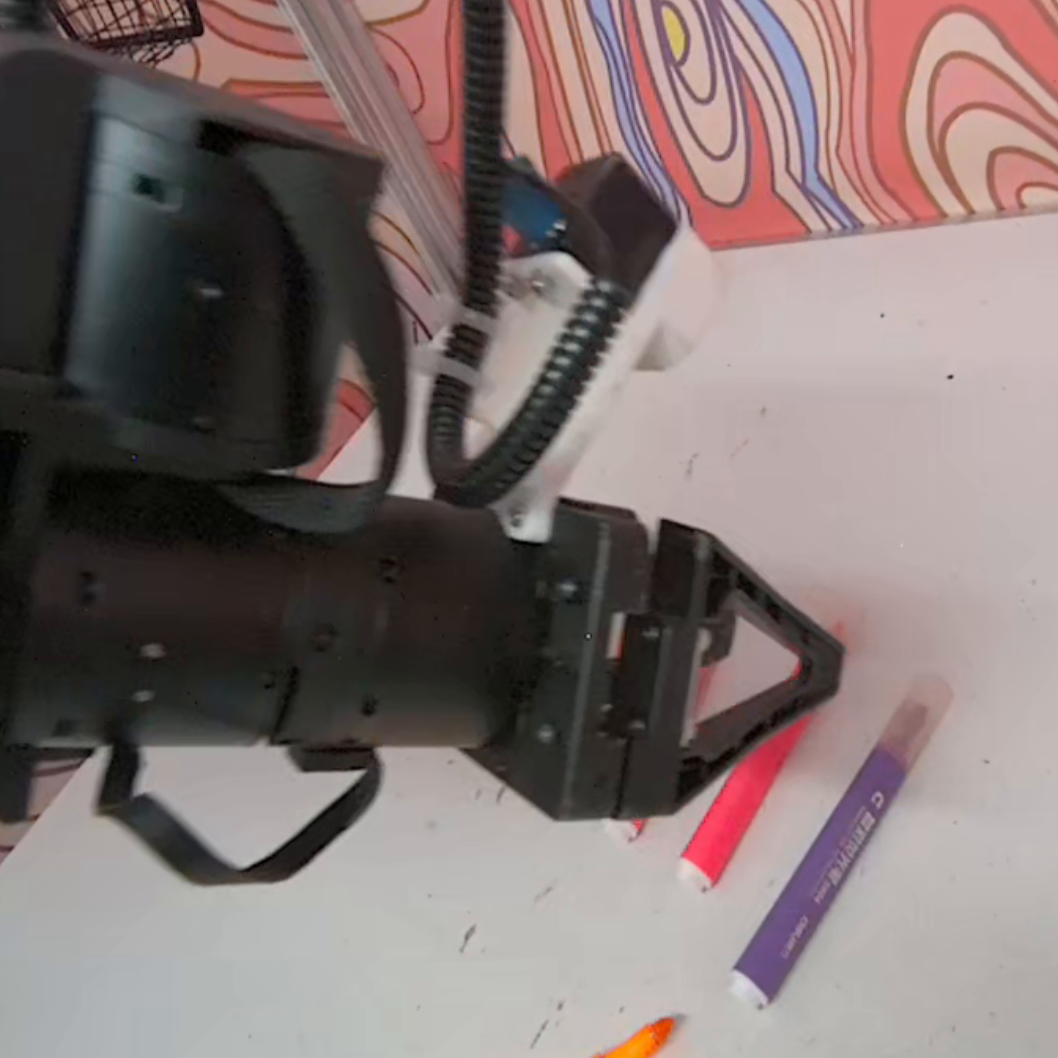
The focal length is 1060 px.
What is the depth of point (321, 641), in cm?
22.6
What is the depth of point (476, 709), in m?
0.250
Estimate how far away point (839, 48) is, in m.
0.654
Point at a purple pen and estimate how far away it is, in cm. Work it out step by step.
Location: (761, 970)
Endpoints: (743, 1000), (940, 679)
Span in the image = sqrt((940 - 743)**2 + (1000 - 679)**2) = 377 px
True span ~ 14.0 cm
Depth = focal length * true span / span in the image = 1060 * 14.0 / 377 = 39.4 cm
